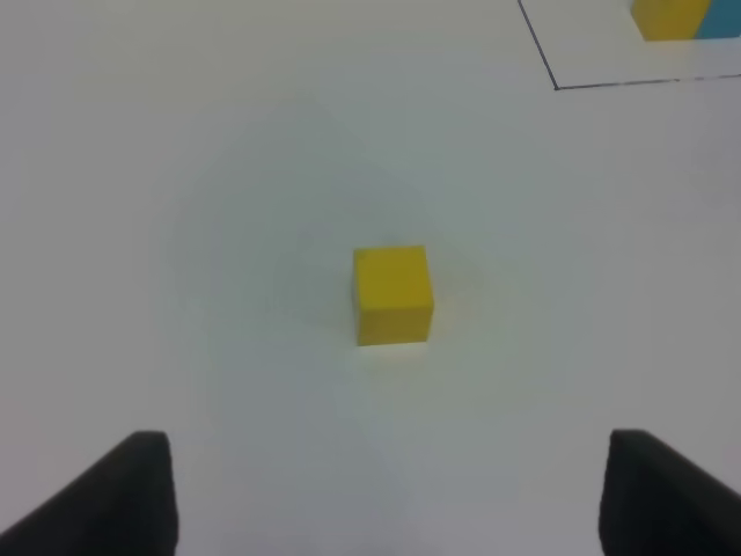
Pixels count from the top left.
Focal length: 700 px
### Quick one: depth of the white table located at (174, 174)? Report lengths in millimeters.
446

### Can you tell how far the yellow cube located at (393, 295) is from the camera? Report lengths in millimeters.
362

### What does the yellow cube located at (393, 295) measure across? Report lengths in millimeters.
41

